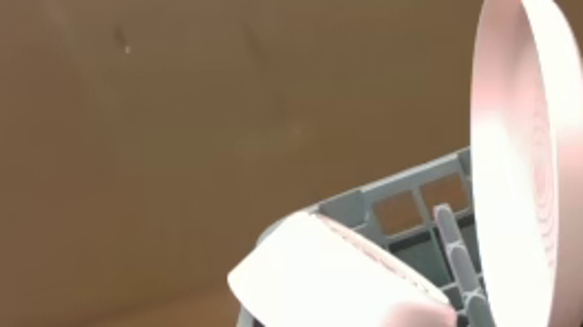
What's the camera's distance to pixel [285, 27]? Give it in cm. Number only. 58.6
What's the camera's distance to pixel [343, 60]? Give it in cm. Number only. 58.5
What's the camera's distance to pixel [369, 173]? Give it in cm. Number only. 61.5
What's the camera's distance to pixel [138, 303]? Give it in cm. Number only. 71.4
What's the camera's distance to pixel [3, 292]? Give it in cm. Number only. 74.0
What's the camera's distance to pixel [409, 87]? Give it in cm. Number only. 58.1
